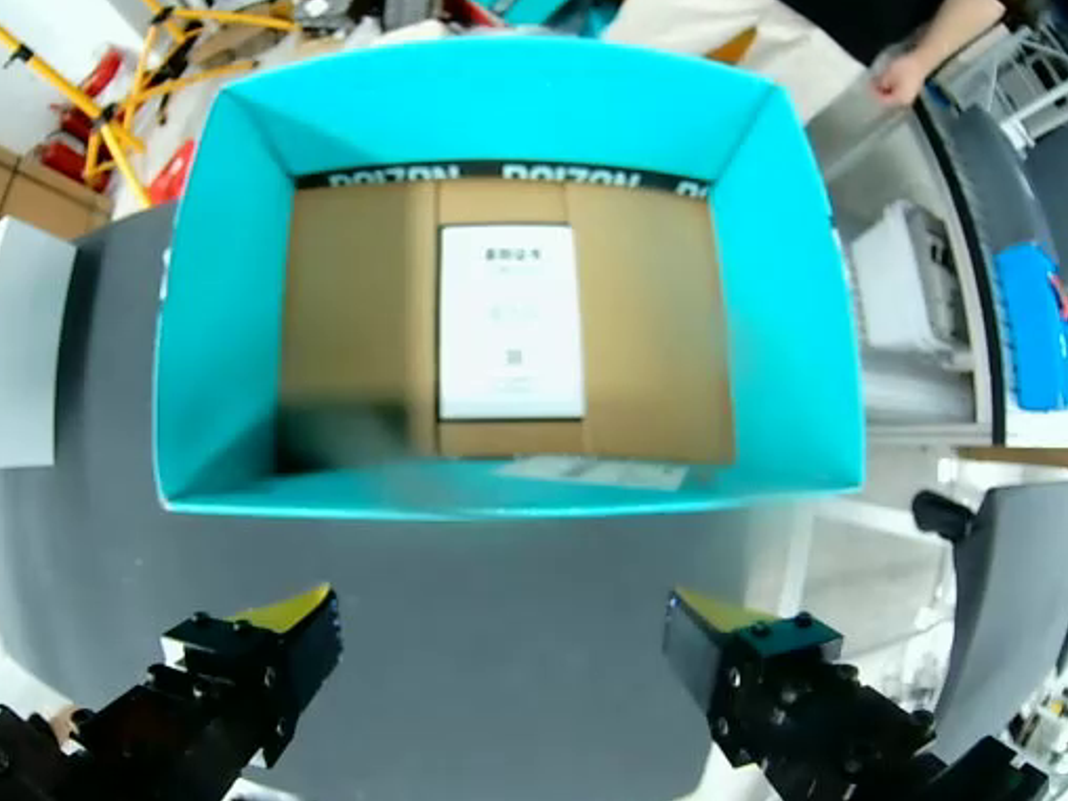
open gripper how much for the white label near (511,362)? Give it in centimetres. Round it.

11

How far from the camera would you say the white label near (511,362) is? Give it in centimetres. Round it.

35

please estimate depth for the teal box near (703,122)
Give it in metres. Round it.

0.25

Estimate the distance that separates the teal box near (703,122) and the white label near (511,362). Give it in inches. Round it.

10

